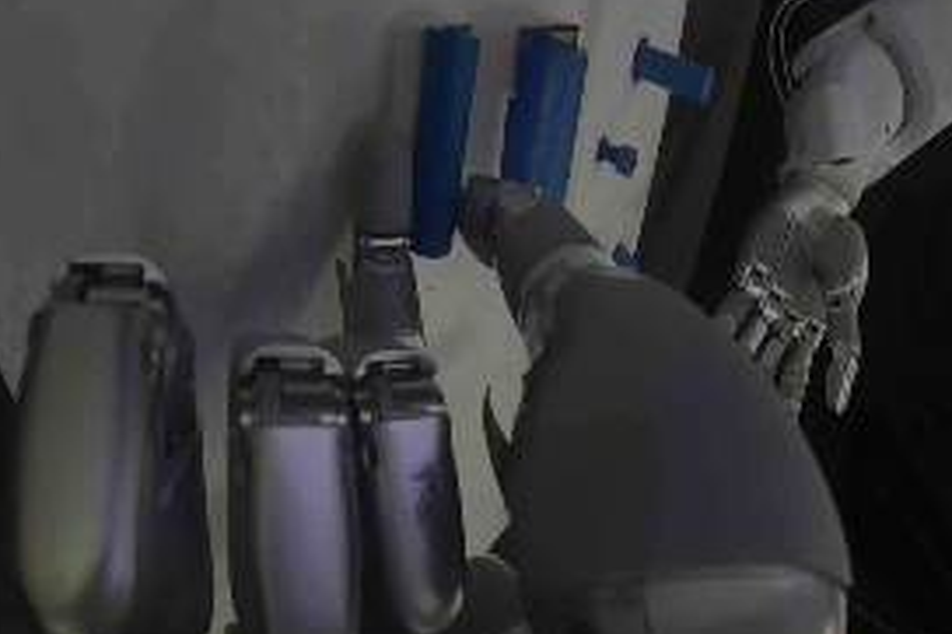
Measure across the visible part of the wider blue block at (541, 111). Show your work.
True span ~ 2.5 cm
Edge pixels: (507, 107), (580, 117)
Span in the image = sqrt((580 - 507)**2 + (117 - 107)**2) = 74 px
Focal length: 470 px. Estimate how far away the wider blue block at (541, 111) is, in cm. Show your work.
Depth = focal length * true span / span in the image = 470 * 2.5 / 74 = 15.9 cm
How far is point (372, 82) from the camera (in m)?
0.129
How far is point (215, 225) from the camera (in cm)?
10.6
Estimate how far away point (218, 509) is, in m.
0.131
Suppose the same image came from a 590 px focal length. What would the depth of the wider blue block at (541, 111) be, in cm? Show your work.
Depth = focal length * true span / span in the image = 590 * 2.5 / 74 = 19.9 cm
